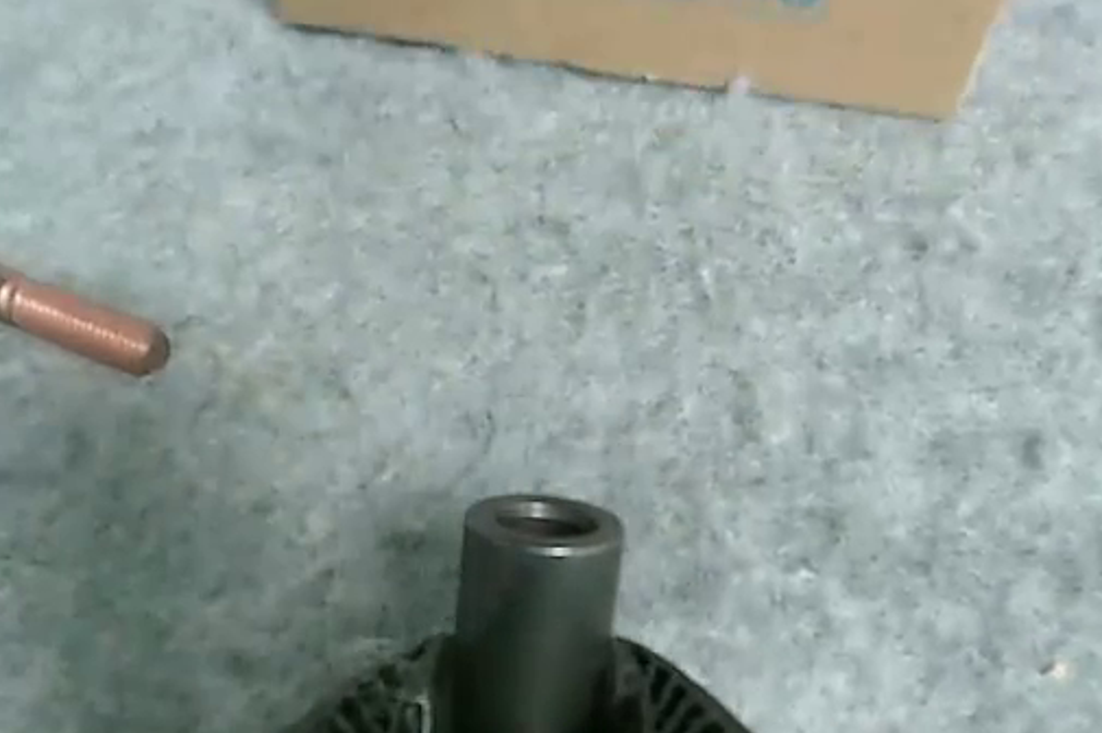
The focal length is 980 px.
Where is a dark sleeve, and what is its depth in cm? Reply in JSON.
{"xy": [533, 649], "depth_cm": 10.9}
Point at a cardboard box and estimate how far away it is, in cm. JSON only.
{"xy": [640, 18], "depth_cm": 20.6}
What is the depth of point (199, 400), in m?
0.18
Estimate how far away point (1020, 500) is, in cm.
16.4
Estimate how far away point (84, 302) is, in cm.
18.2
